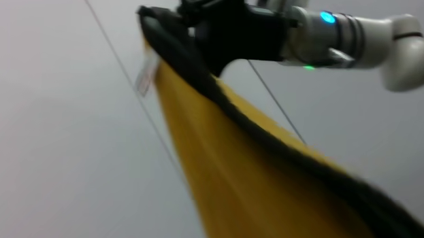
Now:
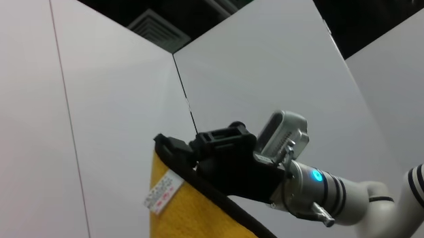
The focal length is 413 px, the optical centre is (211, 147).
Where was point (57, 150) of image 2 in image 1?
[138, 130]
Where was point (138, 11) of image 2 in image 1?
out of view
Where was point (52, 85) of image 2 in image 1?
[114, 73]
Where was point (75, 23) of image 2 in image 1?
[114, 7]
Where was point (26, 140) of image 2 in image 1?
[110, 129]
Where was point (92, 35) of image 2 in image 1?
[132, 12]
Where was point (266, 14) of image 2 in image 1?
out of view
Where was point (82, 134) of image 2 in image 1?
[154, 109]
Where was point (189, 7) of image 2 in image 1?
out of view
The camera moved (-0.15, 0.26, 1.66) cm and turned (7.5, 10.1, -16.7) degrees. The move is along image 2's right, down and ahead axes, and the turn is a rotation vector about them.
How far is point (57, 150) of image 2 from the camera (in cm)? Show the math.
In image 1: (138, 130)
Lens distortion: small
Without the rotation = (138, 130) rotated by (-7.5, -10.1, 16.7) degrees = (61, 152)
Shift in x = 61 - 57 = 4 px, too small to triangulate
Estimated depth ~ 61.6 cm
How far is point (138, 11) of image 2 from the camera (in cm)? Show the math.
In image 1: out of view, so can't triangulate
Estimated depth ~ 253.3 cm
